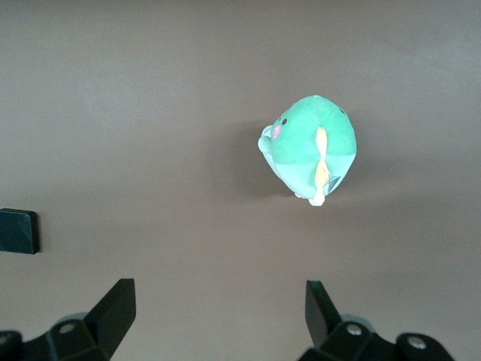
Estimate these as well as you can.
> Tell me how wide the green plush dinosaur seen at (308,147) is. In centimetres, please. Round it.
~11 centimetres
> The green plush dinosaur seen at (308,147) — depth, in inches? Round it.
~13 inches
